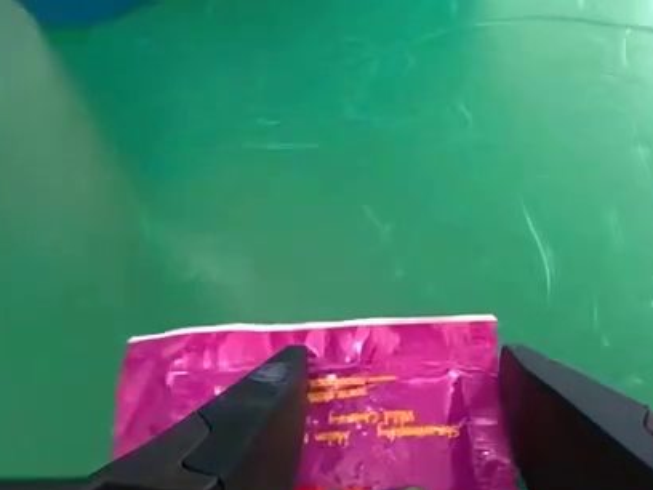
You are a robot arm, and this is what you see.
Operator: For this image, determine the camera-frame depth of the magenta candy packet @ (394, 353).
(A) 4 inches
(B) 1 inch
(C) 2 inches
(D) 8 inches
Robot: A
